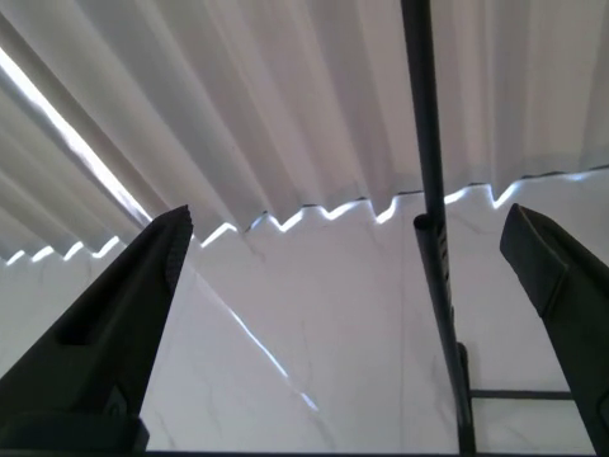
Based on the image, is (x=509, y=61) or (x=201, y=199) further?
(x=201, y=199)

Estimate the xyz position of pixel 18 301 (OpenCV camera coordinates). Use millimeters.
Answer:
(-1156, 295, 1672)

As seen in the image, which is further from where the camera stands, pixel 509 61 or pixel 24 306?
pixel 24 306

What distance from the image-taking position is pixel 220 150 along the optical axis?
1.301m

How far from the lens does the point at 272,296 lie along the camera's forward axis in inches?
52.25

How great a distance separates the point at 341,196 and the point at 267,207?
0.264 meters

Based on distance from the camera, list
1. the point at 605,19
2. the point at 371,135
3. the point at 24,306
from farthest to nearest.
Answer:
the point at 24,306 → the point at 371,135 → the point at 605,19

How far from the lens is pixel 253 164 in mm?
1297

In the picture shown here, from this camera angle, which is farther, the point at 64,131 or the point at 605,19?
the point at 64,131

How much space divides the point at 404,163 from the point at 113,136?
2.920 ft

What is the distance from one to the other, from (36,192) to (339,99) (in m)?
1.137

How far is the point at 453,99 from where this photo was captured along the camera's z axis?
1096 mm

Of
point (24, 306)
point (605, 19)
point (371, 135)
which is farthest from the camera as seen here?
point (24, 306)

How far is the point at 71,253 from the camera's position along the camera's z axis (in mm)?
1737

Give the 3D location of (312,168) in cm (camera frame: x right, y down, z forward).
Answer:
(2.6, -19.1, 131.3)

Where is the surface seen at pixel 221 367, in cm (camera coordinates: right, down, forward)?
(-24.8, 41.6, 123.2)

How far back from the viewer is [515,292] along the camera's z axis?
1.100 metres

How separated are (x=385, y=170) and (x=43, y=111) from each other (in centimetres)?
103.0

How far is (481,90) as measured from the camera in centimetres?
106.7

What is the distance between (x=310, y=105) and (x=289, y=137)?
5.05 inches

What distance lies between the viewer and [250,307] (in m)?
1.327

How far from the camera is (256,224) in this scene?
5.001 feet

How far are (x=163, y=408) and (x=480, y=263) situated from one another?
102.1cm
